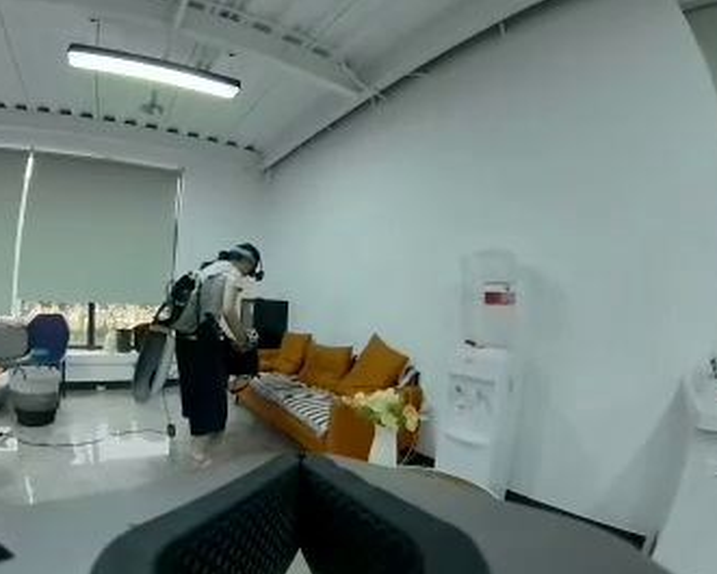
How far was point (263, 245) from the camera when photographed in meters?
3.99

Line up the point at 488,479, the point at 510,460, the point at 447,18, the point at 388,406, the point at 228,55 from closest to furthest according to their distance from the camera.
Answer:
1. the point at 388,406
2. the point at 488,479
3. the point at 510,460
4. the point at 447,18
5. the point at 228,55

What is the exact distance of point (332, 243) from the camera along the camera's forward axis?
289.8cm

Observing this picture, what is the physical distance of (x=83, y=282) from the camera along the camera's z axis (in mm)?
2789

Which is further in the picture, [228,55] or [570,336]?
[228,55]

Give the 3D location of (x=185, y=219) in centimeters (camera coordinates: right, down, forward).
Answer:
(-198.9, -80.0, 345.4)

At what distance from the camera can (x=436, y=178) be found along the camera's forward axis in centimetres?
209.8

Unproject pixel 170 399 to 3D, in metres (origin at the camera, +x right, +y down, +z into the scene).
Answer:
(-1.815, 1.116, 2.788)

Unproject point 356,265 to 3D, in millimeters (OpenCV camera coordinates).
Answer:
(-14, -174, 2646)

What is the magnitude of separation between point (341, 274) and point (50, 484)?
8.151ft

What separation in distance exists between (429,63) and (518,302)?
175.2 cm

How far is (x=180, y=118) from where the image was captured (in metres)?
2.91

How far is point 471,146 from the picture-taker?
190.2cm

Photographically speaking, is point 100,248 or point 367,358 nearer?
point 367,358

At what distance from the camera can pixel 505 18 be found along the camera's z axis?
155.8cm

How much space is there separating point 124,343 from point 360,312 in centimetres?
264.7

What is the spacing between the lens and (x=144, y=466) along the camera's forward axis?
61.12 inches

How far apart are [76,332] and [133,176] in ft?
6.18

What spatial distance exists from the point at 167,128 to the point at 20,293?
2.42m

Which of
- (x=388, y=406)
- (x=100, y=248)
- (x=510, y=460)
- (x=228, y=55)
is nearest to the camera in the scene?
(x=388, y=406)

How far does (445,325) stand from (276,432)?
1.51 m

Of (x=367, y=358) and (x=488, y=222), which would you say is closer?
(x=488, y=222)

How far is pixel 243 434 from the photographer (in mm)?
2264
